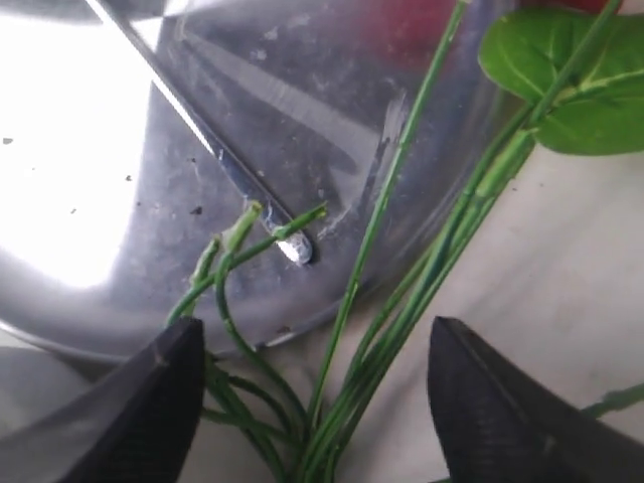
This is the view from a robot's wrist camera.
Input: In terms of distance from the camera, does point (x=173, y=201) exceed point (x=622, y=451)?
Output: yes
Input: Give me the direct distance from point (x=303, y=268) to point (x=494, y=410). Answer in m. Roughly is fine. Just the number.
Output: 0.12
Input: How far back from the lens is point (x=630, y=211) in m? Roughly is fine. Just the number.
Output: 0.18
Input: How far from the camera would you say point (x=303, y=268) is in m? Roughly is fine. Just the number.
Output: 0.20
